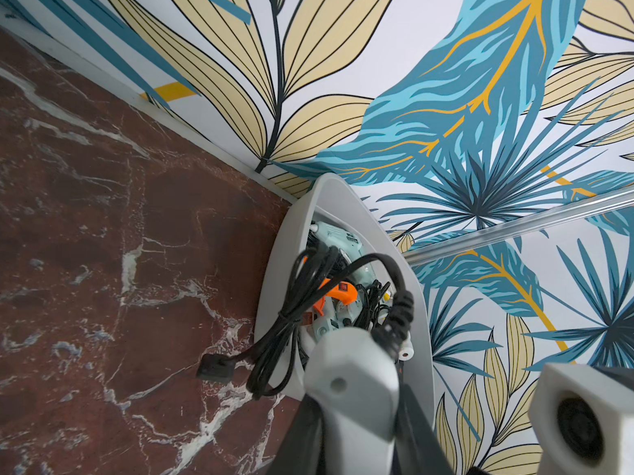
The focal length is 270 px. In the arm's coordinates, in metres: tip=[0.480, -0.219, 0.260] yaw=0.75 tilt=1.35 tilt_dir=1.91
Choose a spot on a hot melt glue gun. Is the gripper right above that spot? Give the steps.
Hot melt glue gun: at (351, 374)
Spot straight below the gripper: (55, 426)
Offset right in the picture: about -0.023 m, after correcting for the viewing angle (in raw pixels, the point is right of the landing spot)
Offset up in the picture: about 0.001 m
Picture right, in the arm's axes = (cos(yaw), sin(yaw)) = (cos(0.75), sin(0.75)) = (0.732, 0.682)
Picture up, in the arm's axes = (-sin(yaw), cos(yaw)) = (-0.682, 0.732)
Move = offset right * picture right + offset up * picture up = -0.023 * (0.732, 0.682) + 0.001 * (-0.682, 0.732) = (-0.018, -0.015) m
Target = tip + move = (0.480, -0.219) + (-0.018, -0.015) = (0.462, -0.234) m
Distance to move = sqrt((-0.018)^2 + (-0.015)^2) = 0.023 m
Lined up (within 0.02 m)? 0.023 >= 0.02, so no
